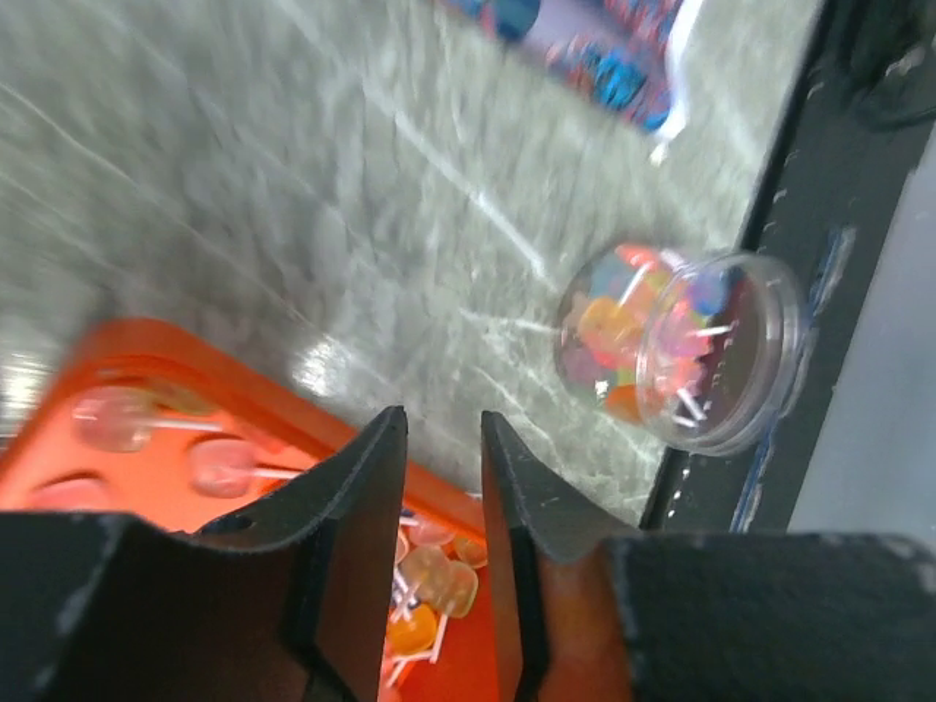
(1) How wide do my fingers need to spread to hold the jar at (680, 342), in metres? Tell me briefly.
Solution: The jar at (680, 342) measures 0.108 m across.
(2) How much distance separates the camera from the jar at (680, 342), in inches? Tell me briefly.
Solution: The camera is separated from the jar at (680, 342) by 9.7 in.
